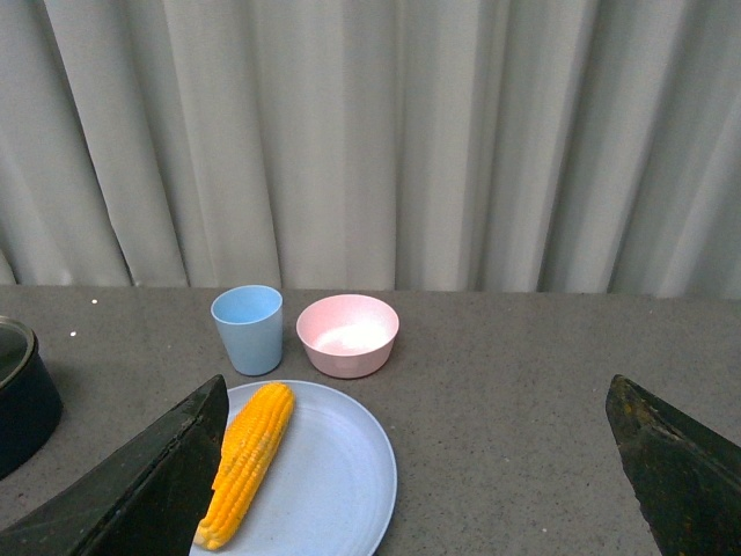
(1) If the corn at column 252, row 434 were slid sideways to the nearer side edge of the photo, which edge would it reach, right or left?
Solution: Left.
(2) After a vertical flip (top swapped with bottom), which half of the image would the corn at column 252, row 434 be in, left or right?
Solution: Left.
